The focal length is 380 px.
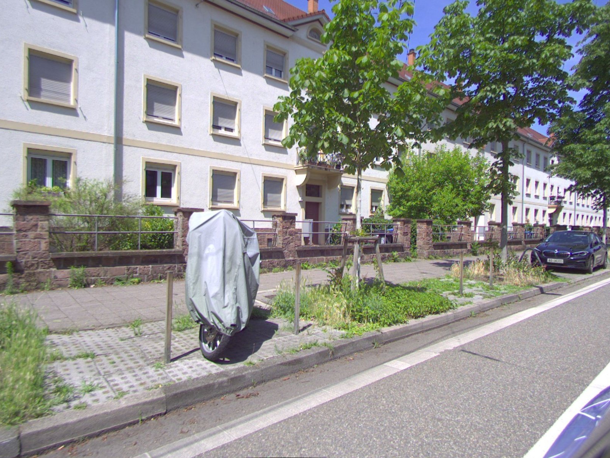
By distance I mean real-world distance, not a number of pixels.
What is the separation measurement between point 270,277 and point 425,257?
8664 mm

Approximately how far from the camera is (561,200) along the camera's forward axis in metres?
46.0

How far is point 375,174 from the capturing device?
2303cm

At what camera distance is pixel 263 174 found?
685 inches

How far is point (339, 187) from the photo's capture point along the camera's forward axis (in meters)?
20.9

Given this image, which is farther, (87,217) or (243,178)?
(243,178)

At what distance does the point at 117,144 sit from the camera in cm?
1306

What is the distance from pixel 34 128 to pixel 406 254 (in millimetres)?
13285

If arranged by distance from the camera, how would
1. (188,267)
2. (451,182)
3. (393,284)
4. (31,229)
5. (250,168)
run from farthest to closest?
(451,182) > (250,168) > (393,284) > (31,229) > (188,267)

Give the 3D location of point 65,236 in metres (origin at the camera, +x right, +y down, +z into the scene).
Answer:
(-5.10, 0.16, 7.79)

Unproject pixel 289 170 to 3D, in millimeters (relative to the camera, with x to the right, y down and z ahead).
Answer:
(-780, -2740, 18458)

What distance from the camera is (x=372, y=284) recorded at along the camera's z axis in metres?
7.71

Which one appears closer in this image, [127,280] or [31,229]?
[31,229]

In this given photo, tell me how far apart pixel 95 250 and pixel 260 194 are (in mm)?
10507

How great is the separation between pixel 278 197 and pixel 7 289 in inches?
504

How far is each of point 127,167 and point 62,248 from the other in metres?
5.92

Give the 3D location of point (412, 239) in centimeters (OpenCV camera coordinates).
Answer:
(455, 41, 1628)

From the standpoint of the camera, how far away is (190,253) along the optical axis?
13.4ft

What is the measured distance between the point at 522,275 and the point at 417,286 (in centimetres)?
339

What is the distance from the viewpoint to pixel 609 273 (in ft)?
44.8

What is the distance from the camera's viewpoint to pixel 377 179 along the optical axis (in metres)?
23.2

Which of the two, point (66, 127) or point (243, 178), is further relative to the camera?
point (243, 178)

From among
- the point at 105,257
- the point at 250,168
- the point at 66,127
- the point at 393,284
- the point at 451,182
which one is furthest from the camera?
the point at 451,182
